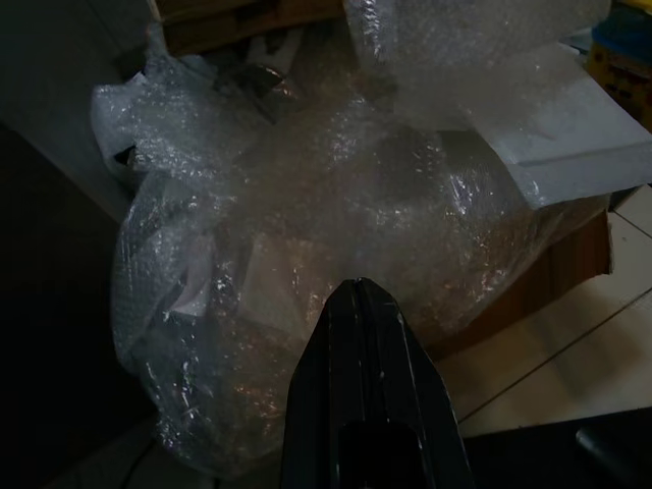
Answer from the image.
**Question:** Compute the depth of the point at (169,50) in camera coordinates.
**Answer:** 33.6 cm

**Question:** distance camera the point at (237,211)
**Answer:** 38.3 cm

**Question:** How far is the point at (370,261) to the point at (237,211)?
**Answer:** 13.3 cm

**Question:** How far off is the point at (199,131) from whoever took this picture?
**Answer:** 37.3 cm

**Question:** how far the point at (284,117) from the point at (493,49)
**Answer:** 19.7 cm

